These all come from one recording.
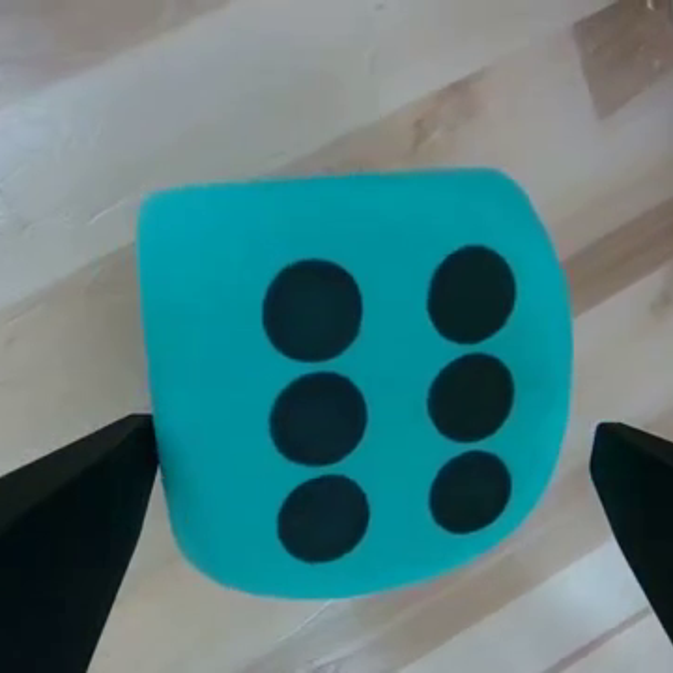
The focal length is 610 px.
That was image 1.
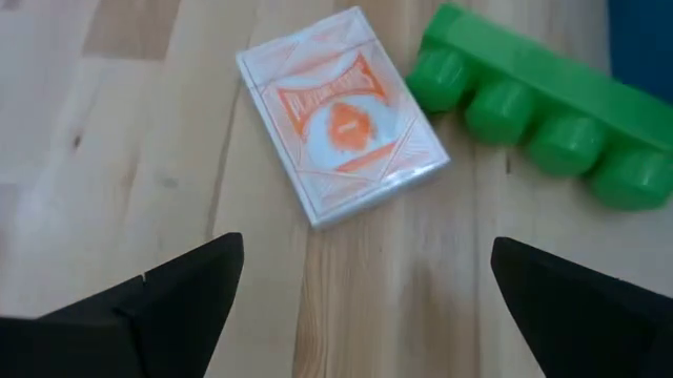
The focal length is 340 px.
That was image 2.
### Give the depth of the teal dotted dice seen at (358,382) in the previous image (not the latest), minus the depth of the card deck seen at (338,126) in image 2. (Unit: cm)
-4.1 cm

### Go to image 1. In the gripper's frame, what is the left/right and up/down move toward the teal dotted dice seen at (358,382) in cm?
0.4 cm left; 0.9 cm up

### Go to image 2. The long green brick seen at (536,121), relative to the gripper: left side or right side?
right

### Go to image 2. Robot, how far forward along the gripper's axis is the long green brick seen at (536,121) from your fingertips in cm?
5.8 cm

